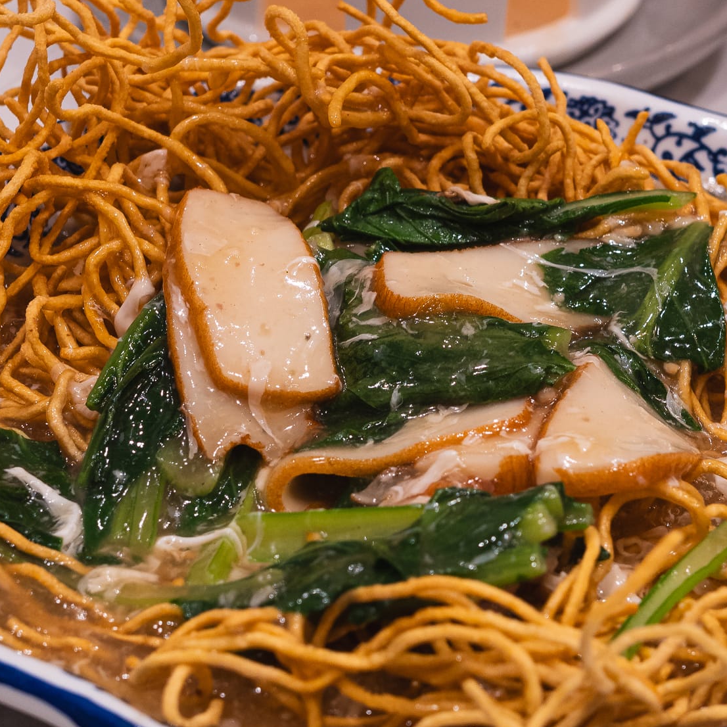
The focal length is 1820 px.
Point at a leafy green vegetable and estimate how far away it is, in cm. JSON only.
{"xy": [406, 548], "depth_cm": 33.8}
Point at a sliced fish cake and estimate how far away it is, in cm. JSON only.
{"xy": [415, 446], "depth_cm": 35.8}
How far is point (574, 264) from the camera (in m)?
0.406
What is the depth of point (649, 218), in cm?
41.9
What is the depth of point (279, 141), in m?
0.429
